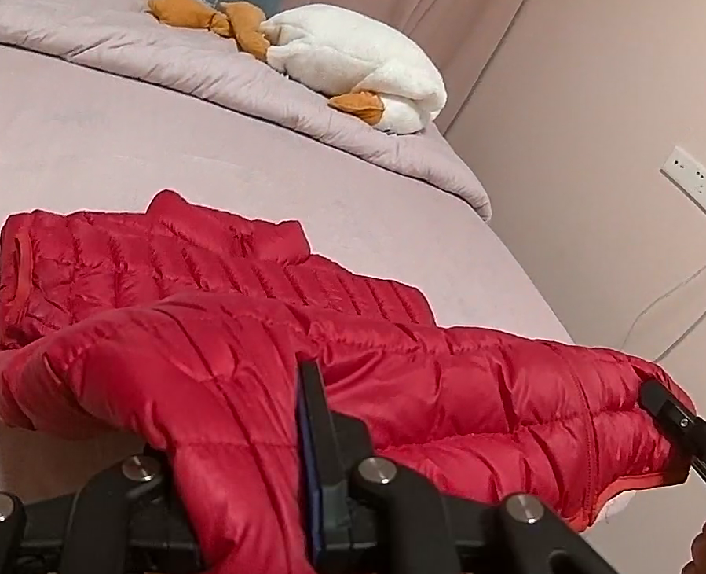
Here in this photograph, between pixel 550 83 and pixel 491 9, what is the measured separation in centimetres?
39.4

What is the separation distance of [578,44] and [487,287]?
43.70 inches

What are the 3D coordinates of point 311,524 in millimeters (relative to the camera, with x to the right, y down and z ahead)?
(-6, 42, 79)

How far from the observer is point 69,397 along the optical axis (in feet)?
0.34

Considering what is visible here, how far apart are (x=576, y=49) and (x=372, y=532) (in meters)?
1.74

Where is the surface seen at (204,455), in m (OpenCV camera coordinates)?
(-0.026, 0.032, 0.083)

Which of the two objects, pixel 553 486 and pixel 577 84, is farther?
pixel 577 84

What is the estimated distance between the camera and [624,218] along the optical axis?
118.7 centimetres

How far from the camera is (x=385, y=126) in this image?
1.09m

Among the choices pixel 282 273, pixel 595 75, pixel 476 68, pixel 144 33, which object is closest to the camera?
pixel 282 273

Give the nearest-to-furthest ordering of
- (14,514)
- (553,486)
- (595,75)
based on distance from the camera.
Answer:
(14,514) → (553,486) → (595,75)

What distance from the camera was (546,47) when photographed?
1500mm

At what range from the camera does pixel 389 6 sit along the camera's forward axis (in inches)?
59.73

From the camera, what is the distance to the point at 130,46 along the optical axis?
0.73 metres

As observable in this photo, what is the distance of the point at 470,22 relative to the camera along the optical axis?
1620 mm

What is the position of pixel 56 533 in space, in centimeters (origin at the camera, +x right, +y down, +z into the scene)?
(-4.8, 4.4, 6.3)

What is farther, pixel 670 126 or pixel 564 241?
pixel 564 241

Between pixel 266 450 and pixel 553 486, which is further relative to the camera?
pixel 553 486

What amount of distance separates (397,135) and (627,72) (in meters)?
0.81

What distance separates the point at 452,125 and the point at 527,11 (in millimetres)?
578

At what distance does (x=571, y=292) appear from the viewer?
1.31 meters

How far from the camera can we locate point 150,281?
31.5 centimetres

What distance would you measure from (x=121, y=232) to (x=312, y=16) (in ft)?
2.85
